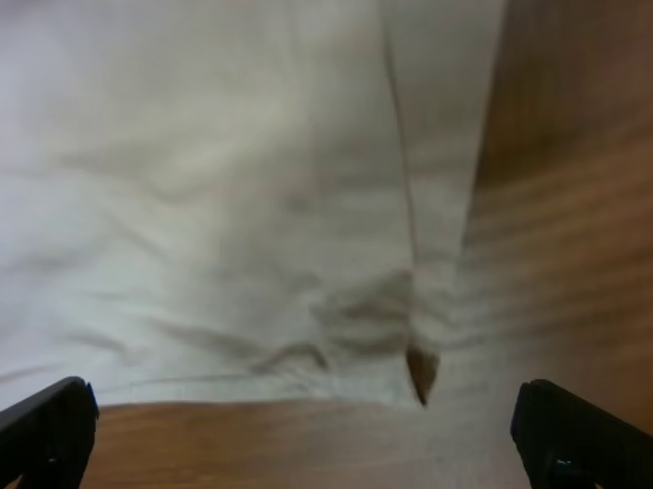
Input: How far off is the cloth at (x=143, y=213) from the fingertips in each gripper direction?
Output: 0.060 m to the left; 0.010 m up; 0.083 m forward
